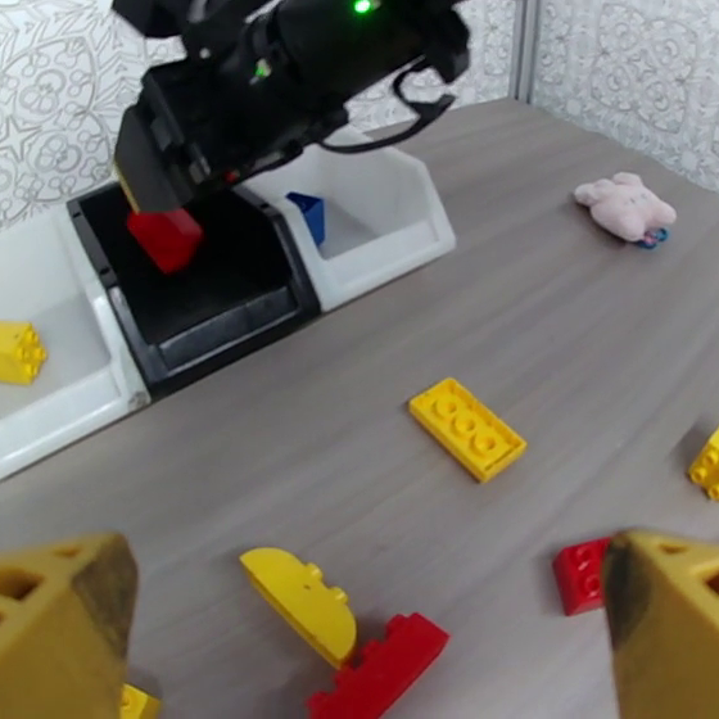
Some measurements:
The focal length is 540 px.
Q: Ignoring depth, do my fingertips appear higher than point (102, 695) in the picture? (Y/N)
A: Y.
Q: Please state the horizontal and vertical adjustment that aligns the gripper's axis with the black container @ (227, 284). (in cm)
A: The in-plane displacement from the gripper axis to the black container @ (227, 284) amounts to 10.0 centimeters to the left and 8.2 centimeters down.
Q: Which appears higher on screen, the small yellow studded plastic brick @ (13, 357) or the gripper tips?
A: The small yellow studded plastic brick @ (13, 357) is higher in the image.
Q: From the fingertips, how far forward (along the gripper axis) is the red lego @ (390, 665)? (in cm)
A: 3.2 centimeters more.
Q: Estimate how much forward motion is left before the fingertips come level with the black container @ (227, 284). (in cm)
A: About 30.9 centimeters, forward only.
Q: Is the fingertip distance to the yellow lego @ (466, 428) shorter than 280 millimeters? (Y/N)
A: Y
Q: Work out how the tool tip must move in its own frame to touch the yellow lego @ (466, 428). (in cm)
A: In the gripper's frame, the offset from the fingertips to the yellow lego @ (466, 428) is 6.0 centimeters to the right, 10.7 centimeters down and 17.0 centimeters forward.
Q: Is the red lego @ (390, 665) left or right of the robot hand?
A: Right, judging by the image.
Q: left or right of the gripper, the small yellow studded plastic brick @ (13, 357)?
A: It's left for the small yellow studded plastic brick @ (13, 357).
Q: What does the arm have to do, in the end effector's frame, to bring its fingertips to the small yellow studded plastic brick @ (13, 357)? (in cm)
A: The TCP reaches the small yellow studded plastic brick @ (13, 357) after a tool-frame translation of 23.7 centimeters to the left, 8.5 centimeters down and 20.1 centimeters forward.
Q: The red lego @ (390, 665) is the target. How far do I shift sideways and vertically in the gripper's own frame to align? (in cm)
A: The sideways and vertical offset from the gripper's axis to the red lego @ (390, 665) is 1.1 centimeters to the right and 11.7 centimeters down.
